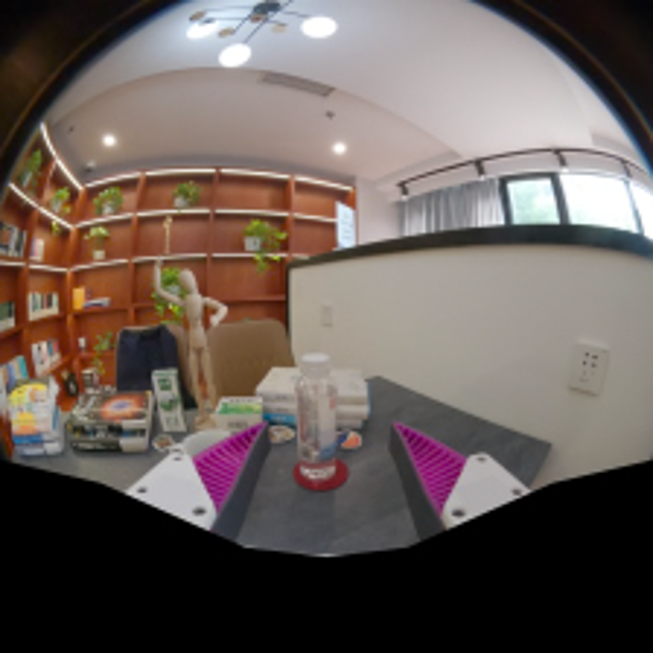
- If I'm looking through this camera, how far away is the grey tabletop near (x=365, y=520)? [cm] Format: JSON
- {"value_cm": 25.5}
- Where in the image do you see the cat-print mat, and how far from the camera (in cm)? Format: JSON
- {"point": null, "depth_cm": null}
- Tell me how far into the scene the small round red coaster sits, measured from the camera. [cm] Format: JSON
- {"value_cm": 32.3}
